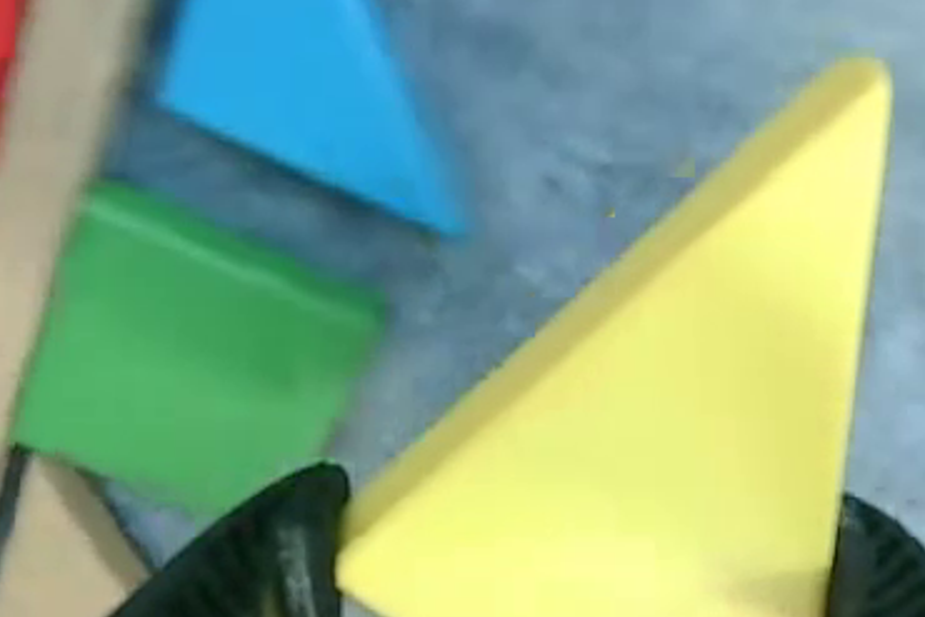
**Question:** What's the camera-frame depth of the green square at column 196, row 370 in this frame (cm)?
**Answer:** 13.1cm

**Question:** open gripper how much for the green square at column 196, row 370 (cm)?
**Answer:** 3.5cm

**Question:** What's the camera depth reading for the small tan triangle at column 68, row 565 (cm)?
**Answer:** 14.5cm

